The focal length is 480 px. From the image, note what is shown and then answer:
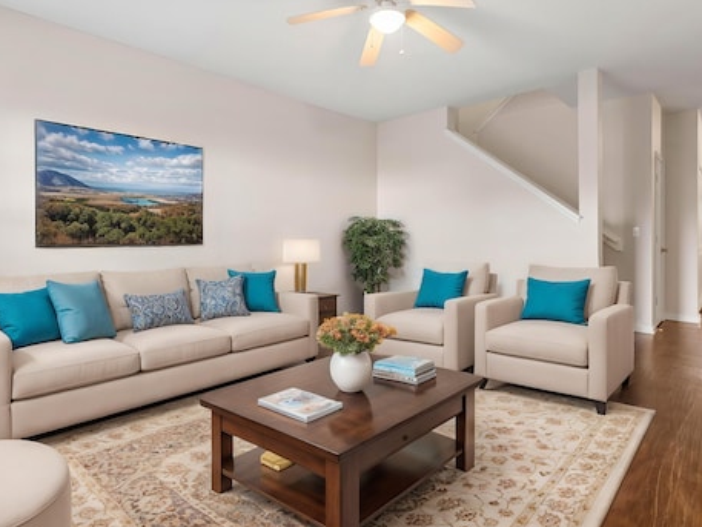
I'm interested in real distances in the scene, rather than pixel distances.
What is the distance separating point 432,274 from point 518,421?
6.35 feet

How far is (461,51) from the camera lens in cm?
391

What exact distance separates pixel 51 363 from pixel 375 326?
1878mm

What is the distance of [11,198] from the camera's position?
3470 mm

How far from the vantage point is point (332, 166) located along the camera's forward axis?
5684 mm

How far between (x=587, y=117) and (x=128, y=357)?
430 centimetres

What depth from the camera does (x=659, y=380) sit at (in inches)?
143

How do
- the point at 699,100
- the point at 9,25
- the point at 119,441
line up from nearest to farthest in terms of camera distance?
the point at 119,441 < the point at 9,25 < the point at 699,100

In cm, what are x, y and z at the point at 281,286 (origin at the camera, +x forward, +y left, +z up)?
(517, 72, -24)

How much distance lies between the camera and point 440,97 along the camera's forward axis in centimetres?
518

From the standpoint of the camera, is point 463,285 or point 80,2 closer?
point 80,2

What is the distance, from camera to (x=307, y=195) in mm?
5424

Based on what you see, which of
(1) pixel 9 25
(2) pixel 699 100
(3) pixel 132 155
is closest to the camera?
(1) pixel 9 25

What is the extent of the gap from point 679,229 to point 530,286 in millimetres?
3799

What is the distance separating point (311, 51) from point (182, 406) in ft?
9.54

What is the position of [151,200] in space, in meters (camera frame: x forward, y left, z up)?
(4.18, 1.68, 0.54)

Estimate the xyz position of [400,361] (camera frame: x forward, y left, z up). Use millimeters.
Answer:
(2484, -262, -511)

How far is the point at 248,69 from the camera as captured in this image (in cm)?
441

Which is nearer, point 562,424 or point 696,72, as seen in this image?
point 562,424

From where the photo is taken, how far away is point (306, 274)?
5.19 meters

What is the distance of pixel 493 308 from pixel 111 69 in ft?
11.6

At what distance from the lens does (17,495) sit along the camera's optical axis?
1.44 metres

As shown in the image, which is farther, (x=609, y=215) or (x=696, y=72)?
(x=609, y=215)
